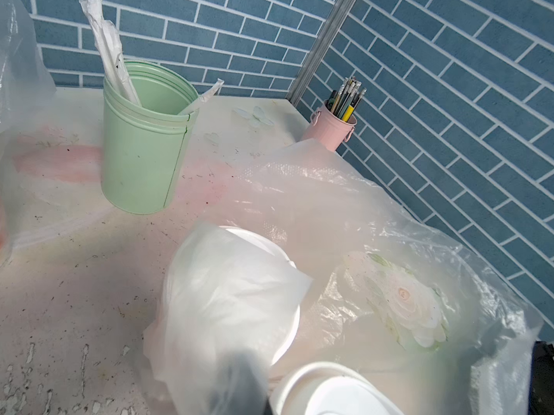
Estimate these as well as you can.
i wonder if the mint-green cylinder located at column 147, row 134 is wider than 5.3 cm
yes
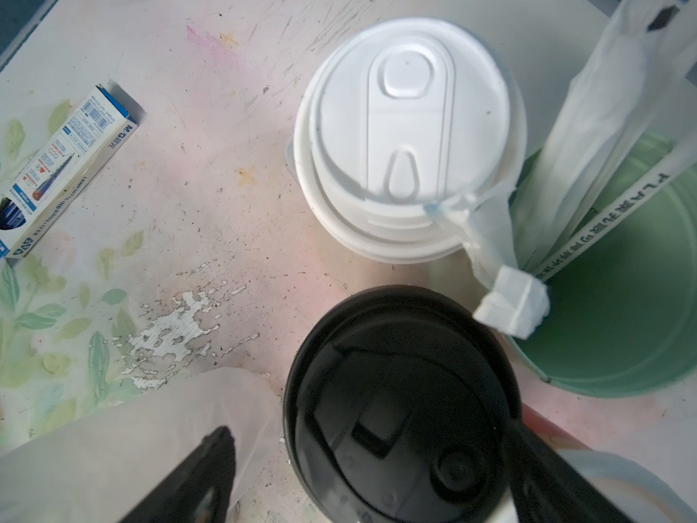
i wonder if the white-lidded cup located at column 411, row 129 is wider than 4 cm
yes
